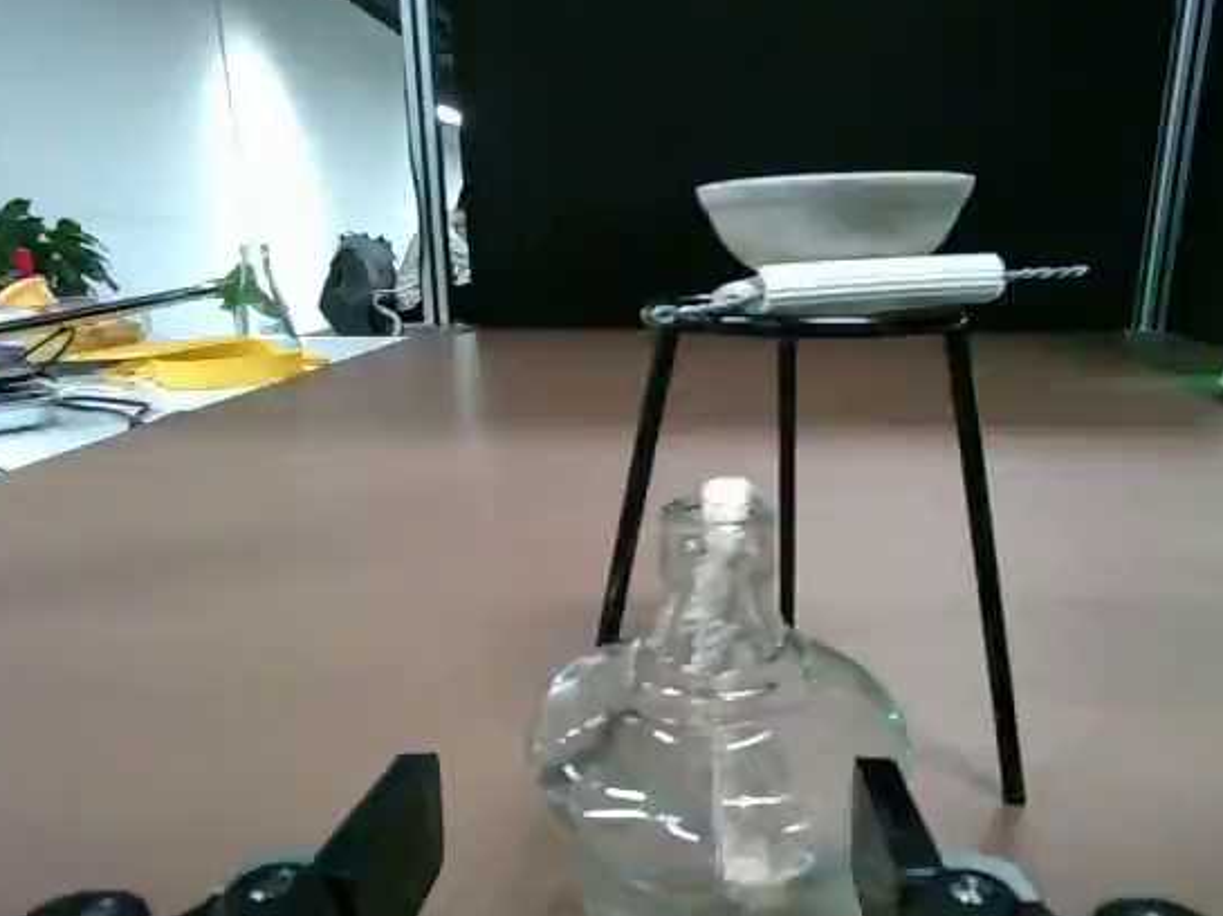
Rejecting the object shown lower in the frame, which of the lamp or the crucible would be chosen?

the crucible

A scanner reads this picture one horizontal line at a time, beginning with the bottom line. Which of the crucible or the lamp does it reach first?

the lamp

If you cut the photo in half but wanted to keep the crucible, which half would you keep, left or right?

right

